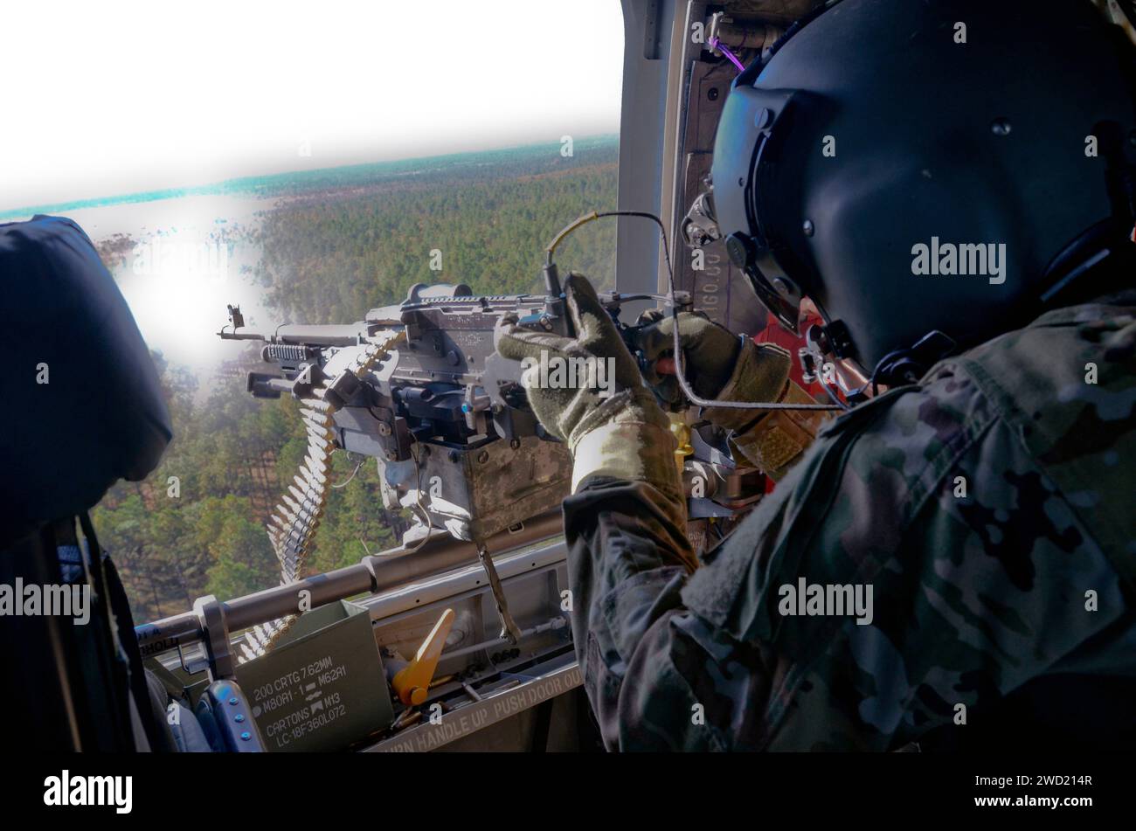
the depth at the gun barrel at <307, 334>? 262.1 cm, roughly.
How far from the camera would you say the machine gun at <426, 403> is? The depth is 227.5 cm.
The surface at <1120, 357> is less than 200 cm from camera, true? Yes.
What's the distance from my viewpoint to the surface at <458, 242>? Estimated at 256.1 cm.
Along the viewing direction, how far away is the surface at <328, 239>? Around 241.1 cm.
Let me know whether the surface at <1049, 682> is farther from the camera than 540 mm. Yes.
